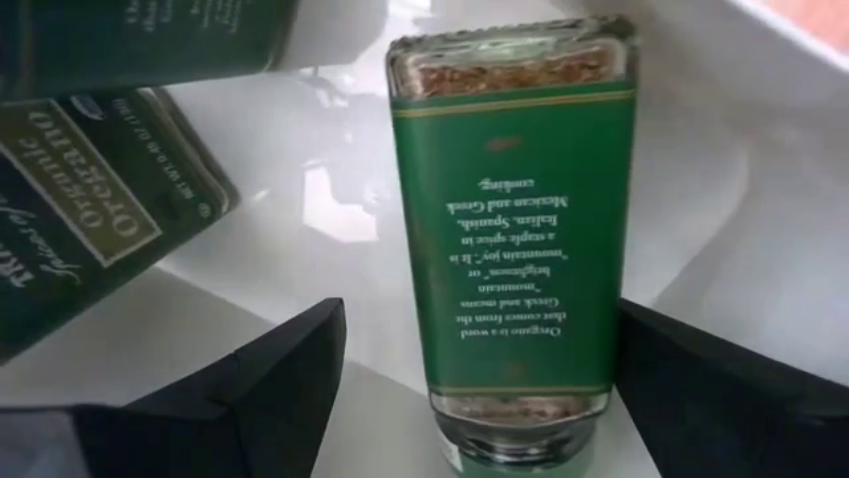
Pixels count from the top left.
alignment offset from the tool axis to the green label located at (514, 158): Right by 0.00 m; up by 0.04 m
